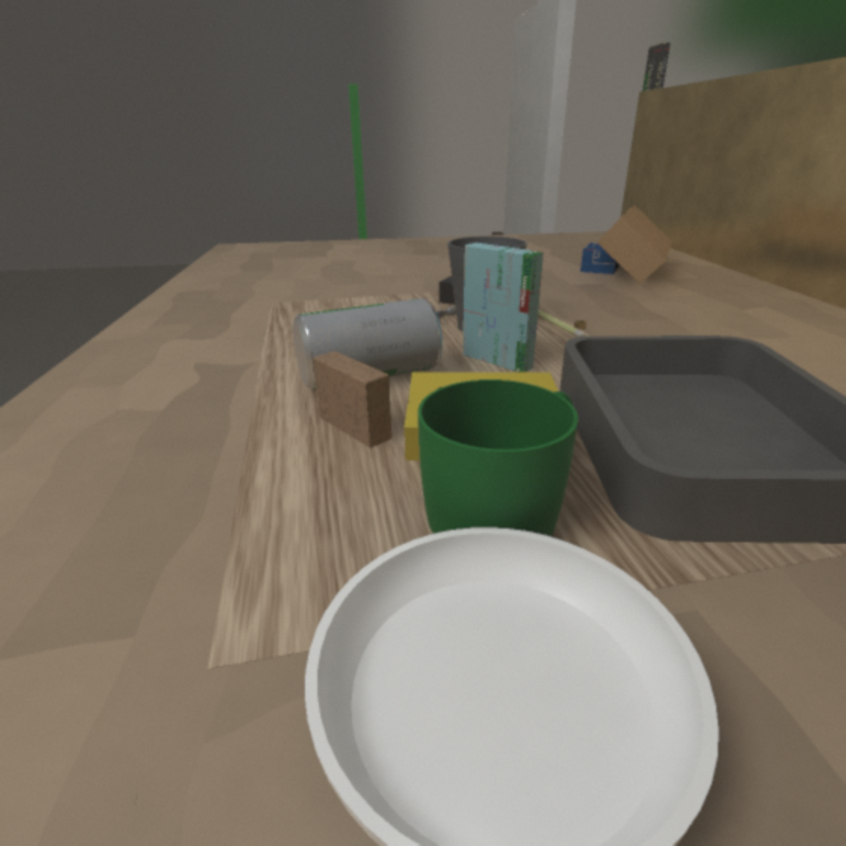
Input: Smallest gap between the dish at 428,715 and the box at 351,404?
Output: about 5.3 in
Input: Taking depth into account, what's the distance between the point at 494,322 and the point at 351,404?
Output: about 7.3 in
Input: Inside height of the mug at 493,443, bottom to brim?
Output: about 2.5 in
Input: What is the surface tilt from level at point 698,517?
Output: about 90°
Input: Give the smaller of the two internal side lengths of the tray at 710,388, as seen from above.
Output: about 5.8 in
